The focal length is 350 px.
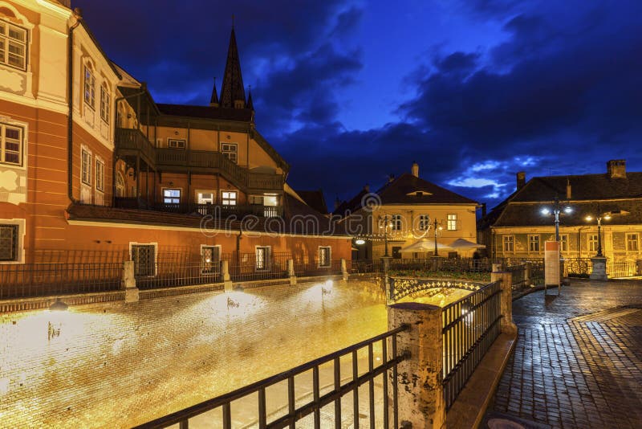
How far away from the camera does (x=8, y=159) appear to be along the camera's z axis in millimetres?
11719

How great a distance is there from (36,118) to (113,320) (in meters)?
7.53

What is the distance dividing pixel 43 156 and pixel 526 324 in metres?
16.4

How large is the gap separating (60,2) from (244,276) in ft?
43.4

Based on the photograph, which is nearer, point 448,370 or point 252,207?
point 448,370

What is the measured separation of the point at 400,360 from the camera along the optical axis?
3.33 meters

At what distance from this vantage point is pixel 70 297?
34.0 feet

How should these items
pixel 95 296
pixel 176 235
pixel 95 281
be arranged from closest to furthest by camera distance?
pixel 95 296 < pixel 95 281 < pixel 176 235

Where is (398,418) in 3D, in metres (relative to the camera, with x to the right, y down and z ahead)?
(0.78, 2.06, 3.51)

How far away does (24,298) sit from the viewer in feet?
31.6

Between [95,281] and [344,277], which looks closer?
[95,281]

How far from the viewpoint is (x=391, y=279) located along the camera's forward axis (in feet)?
80.4

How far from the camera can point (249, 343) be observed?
52.6 ft

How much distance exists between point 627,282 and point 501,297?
18.4 m

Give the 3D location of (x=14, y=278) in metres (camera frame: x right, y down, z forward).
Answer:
(-9.76, 2.03, 11.11)

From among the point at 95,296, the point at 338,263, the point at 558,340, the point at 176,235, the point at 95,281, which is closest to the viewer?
the point at 558,340

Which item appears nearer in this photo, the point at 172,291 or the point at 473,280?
the point at 172,291

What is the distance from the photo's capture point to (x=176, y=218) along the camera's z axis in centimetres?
1609

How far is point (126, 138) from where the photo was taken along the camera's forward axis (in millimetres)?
17531

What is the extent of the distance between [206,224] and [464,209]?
25.9m

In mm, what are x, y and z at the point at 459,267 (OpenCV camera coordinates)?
(9522, 3671, 23969)

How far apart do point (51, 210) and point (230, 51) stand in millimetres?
37128

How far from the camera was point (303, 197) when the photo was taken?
45.1m
